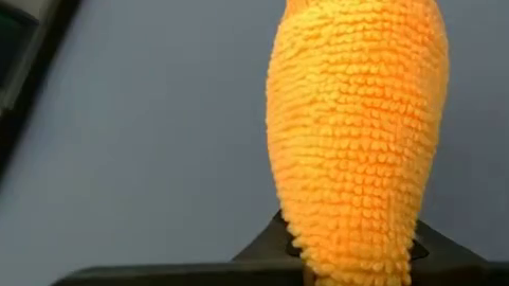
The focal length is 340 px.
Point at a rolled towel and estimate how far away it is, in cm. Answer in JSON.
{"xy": [360, 263], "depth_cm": 5.9}
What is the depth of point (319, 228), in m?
0.063
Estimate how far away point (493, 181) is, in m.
0.134
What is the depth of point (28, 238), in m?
0.223
